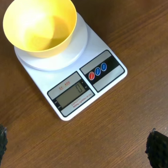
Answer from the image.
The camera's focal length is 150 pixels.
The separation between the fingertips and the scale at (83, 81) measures 0.186 meters.
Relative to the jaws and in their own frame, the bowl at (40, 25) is 0.073 meters left, 0.045 meters up and 0.237 meters forward.
